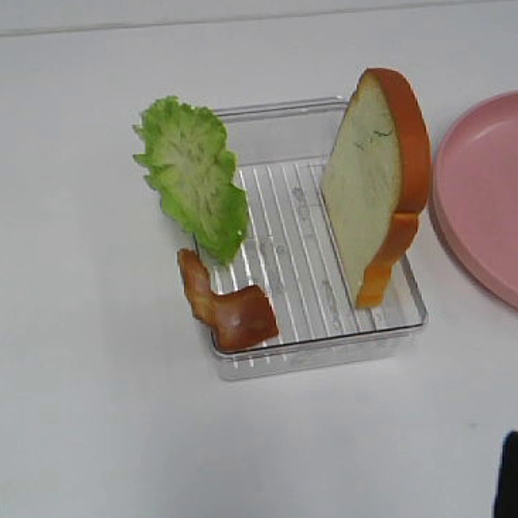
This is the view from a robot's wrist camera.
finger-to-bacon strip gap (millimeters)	343
